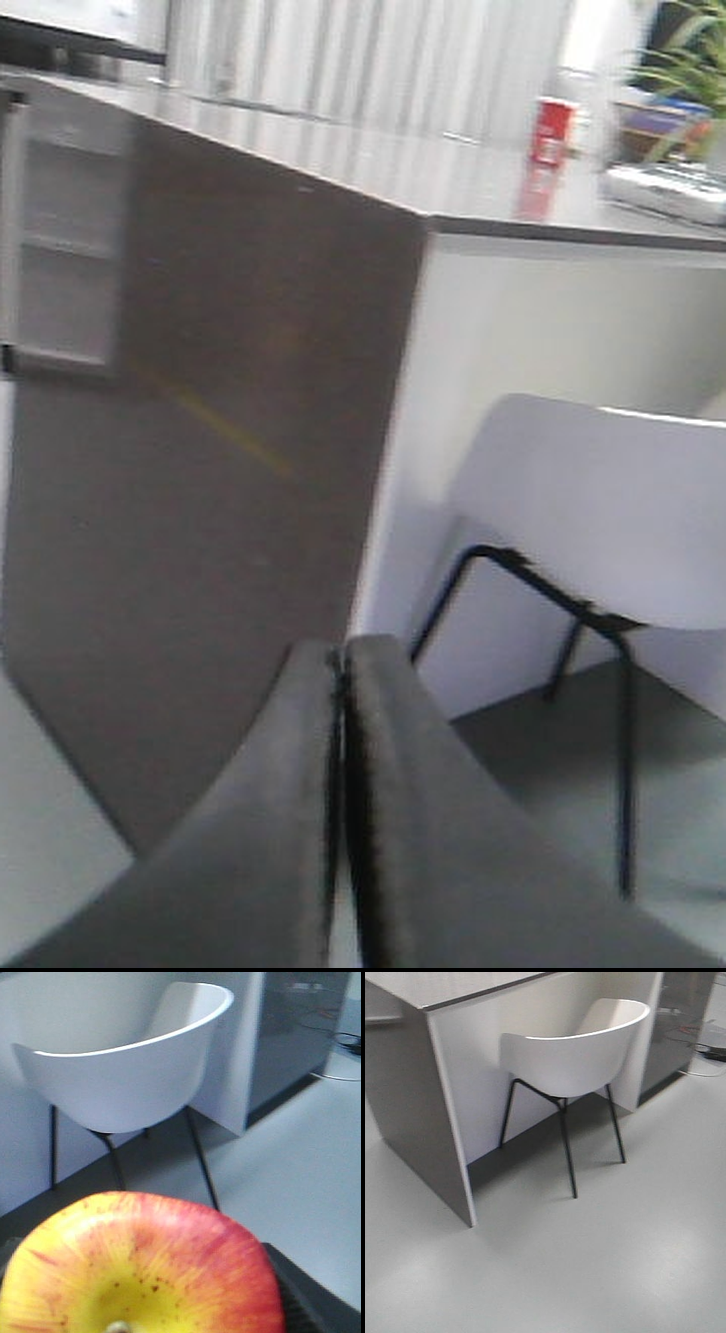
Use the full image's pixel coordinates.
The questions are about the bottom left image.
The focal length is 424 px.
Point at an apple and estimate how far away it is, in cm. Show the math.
Location: (143, 1300)
Opposite edges: (1, 1288), (277, 1288)
Size in the image = 277 − 1 = 276 px
True size ≈ 5.9 cm
Depth = focal length × true size ÷ size in the image = 424 × 5.9 ÷ 276 = 9.1 cm
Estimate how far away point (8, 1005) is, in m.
1.052
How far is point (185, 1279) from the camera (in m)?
0.091
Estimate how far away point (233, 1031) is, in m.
1.550
